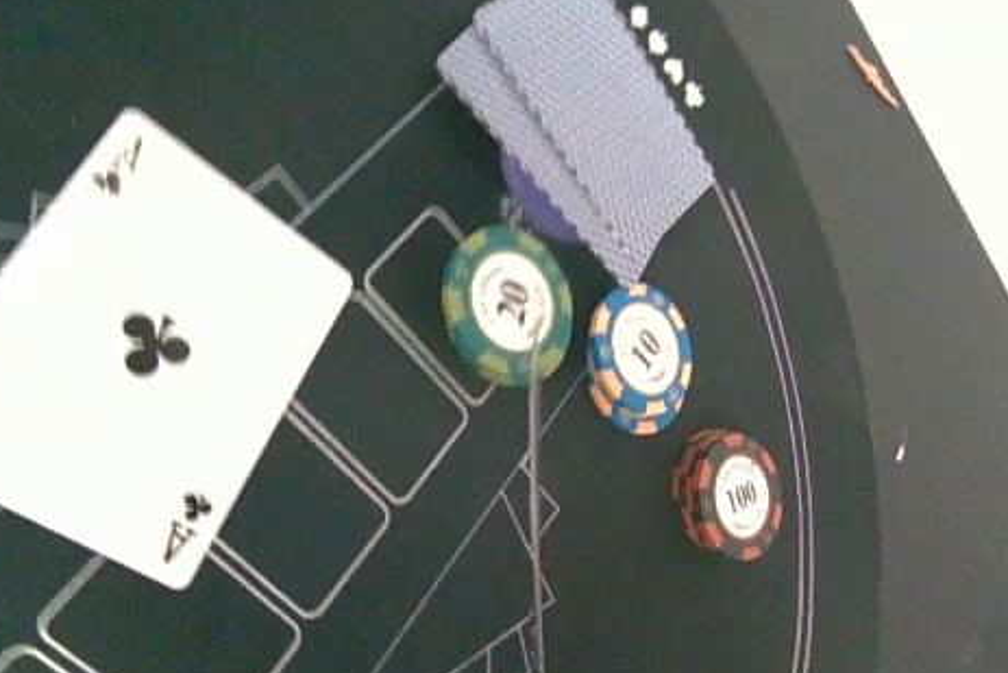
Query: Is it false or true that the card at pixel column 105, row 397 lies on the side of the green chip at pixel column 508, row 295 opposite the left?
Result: false
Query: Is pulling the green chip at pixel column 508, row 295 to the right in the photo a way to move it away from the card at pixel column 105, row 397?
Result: yes
